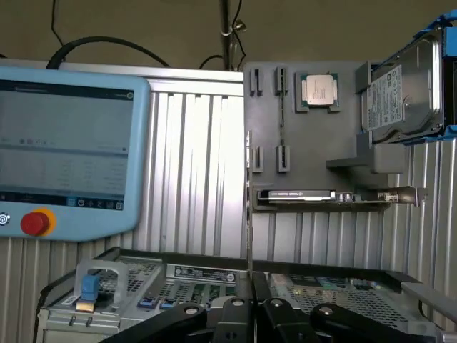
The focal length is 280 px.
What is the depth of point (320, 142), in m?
0.406
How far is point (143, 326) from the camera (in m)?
0.089
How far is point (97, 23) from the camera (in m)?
1.273
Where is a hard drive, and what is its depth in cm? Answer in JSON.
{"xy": [403, 89], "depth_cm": 30.7}
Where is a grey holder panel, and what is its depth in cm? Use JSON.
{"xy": [308, 142], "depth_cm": 40.6}
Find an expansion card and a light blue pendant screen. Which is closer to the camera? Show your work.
Expansion card: at (321, 196), depth ≈ 32.7 cm
Light blue pendant screen: at (68, 150), depth ≈ 38.1 cm
Depths: 32.7 < 38.1
Answer: expansion card
